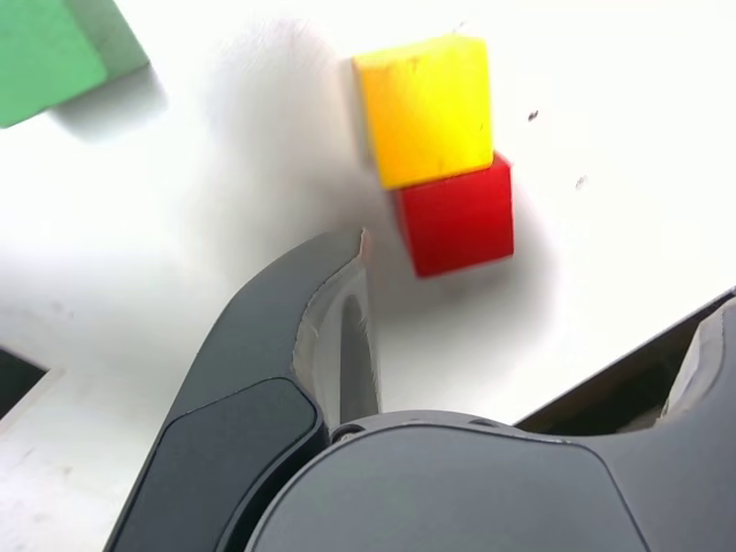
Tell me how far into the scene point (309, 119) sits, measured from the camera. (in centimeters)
18.0 centimeters.
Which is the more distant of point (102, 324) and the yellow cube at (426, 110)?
Point (102, 324) is the more distant one.
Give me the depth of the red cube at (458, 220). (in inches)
Roughly 6.3 inches.
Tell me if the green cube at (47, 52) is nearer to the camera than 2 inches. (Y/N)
N
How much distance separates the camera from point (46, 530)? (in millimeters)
Roughly 297 millimeters from the viewpoint.
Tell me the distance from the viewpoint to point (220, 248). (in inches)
It's 8.1 inches away.
